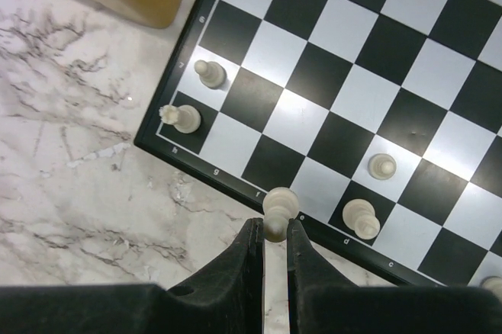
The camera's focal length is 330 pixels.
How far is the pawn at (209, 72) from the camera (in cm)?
21.1
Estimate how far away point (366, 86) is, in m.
0.20
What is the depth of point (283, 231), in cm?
14.9
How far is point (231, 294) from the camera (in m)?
0.07
